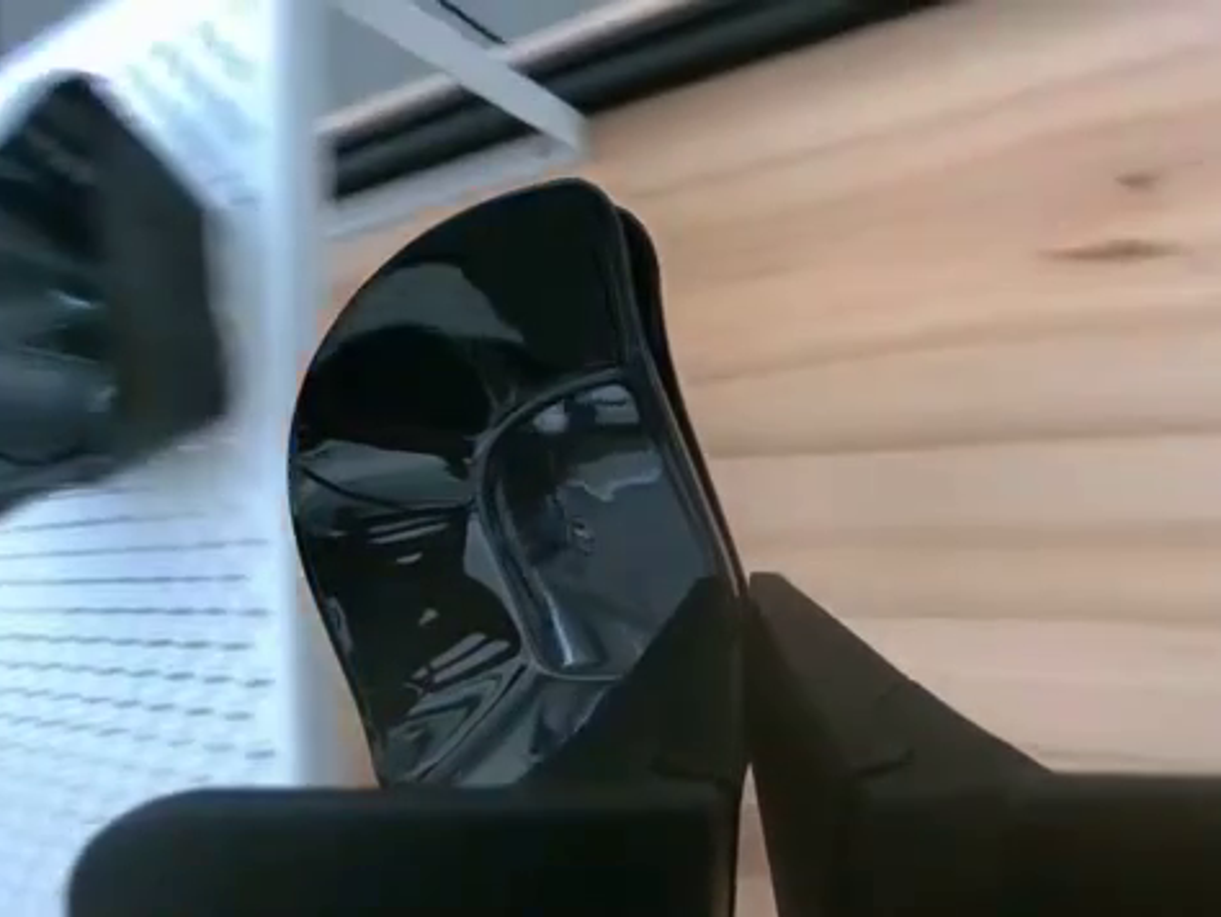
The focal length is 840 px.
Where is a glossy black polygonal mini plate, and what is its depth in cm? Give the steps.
Location: (75, 312)
Opposite edges: (67, 78), (85, 479)
Apparent span = sqrt((85 - 67)^2 + (479 - 78)^2) = 401 px
Actual span ≈ 8.7 cm
Depth = focal length * actual span / apparent span = 840 * 8.7 / 401 = 18.2 cm
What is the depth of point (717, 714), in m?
0.068
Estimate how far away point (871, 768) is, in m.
0.061
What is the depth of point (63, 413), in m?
0.188
